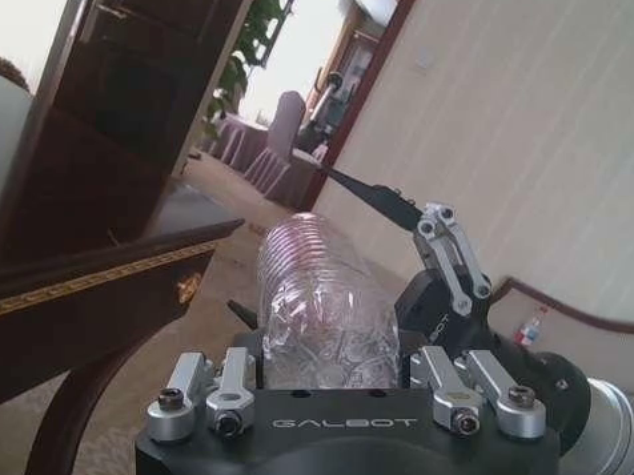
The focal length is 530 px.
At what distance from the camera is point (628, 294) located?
2239mm

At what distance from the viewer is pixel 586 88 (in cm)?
217.1

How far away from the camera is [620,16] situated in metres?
2.093

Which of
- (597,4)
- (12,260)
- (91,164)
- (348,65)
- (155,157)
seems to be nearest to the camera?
(12,260)

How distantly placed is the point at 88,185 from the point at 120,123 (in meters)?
1.951

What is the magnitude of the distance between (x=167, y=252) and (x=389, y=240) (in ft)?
6.656

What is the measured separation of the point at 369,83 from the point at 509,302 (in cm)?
120.1

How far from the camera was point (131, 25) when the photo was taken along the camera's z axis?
6.839 feet

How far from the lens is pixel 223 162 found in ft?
15.305

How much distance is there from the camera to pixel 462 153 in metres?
2.366

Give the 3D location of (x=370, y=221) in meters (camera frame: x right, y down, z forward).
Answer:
(0.255, -0.080, 2.517)

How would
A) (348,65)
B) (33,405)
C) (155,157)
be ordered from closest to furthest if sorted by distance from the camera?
(33,405) < (155,157) < (348,65)

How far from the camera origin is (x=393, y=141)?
245.5cm

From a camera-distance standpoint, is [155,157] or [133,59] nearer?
[133,59]

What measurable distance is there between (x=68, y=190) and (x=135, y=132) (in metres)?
2.066

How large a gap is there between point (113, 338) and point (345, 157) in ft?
6.880

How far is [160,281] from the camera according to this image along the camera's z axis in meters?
0.553

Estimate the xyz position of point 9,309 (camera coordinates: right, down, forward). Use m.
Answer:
(-0.214, 0.050, 0.356)

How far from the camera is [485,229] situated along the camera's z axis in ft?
7.803

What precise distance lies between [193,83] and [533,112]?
1597mm

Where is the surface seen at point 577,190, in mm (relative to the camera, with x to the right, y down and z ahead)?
(1103, -200, 2239)

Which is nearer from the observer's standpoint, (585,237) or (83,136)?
(83,136)

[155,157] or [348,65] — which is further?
[348,65]
